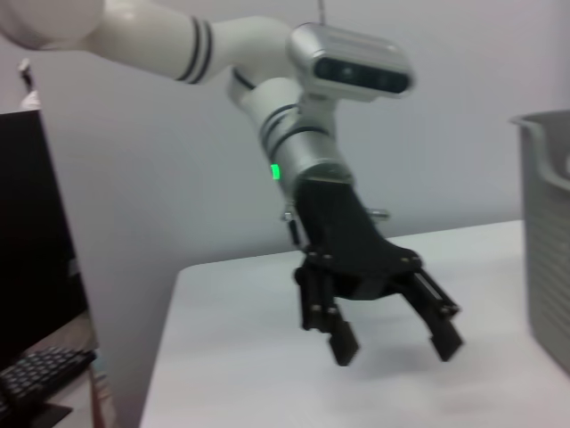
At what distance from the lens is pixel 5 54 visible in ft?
6.360

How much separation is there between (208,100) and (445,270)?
14.70 inches

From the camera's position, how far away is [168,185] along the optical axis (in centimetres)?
74.6

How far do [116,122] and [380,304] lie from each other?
0.416 m

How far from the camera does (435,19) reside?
72.0 cm

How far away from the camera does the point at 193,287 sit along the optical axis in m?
0.678

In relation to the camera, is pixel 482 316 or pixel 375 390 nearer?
pixel 375 390

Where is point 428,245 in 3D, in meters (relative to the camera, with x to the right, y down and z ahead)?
(0.187, 0.040, 0.730)

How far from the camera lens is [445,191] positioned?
79.3 cm

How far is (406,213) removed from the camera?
798 millimetres

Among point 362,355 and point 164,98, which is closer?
point 362,355

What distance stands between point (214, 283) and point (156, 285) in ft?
0.481

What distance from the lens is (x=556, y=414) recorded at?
1.239 ft

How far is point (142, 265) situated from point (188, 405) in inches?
14.55

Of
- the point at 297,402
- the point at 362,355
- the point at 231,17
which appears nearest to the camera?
the point at 297,402

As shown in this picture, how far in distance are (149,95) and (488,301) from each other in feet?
1.587

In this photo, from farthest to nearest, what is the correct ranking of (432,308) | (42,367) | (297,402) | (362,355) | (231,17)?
(42,367), (231,17), (362,355), (297,402), (432,308)

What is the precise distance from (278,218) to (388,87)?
38.7 cm

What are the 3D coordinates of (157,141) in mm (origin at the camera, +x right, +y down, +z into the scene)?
(-179, -100, 728)

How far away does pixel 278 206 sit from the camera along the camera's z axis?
0.772 metres

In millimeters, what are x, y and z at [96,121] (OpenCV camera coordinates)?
(-254, -123, 713)

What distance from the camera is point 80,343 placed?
3.063 ft
